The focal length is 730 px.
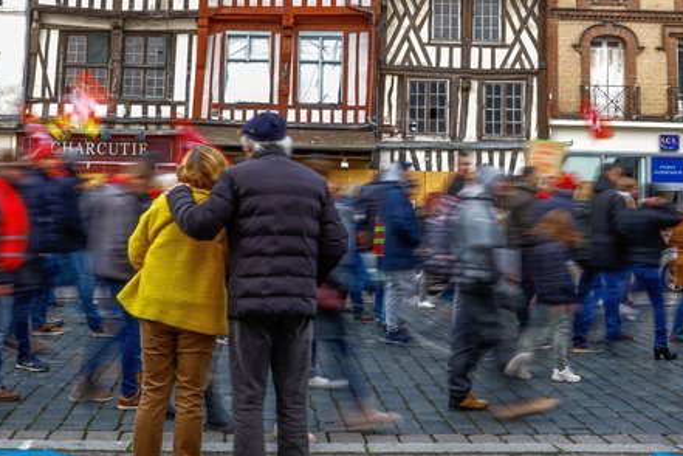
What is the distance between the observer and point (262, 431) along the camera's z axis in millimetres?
3334

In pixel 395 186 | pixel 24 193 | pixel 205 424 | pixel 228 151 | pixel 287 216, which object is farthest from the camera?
pixel 228 151

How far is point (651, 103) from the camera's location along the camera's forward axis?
19.9 m

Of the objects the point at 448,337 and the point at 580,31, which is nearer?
the point at 448,337

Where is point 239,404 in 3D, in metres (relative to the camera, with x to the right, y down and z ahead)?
(-0.46, 0.79, 3.28)

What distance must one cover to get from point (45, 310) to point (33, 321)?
0.59ft

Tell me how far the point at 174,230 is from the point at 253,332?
0.62m

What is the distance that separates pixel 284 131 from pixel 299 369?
1122 mm

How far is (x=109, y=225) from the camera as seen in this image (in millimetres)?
4941

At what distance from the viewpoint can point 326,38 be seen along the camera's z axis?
60.8 feet

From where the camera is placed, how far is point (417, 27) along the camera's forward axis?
1947 centimetres

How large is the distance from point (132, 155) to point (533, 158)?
13.6 m

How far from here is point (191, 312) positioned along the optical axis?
11.0 feet

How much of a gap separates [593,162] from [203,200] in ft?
59.8

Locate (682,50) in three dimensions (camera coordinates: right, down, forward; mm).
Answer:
(9287, -4845, 20293)

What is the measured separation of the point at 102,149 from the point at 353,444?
15.7m

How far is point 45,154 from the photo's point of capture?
6.46m

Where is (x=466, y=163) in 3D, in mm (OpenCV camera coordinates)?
(1490, -767, 8766)

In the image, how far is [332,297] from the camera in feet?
15.5

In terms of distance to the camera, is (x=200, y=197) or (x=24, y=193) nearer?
(x=200, y=197)

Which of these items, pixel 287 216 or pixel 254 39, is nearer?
pixel 287 216

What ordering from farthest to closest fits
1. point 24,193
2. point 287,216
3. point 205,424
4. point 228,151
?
point 228,151 > point 24,193 > point 205,424 > point 287,216

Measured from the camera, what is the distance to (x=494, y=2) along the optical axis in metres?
19.7
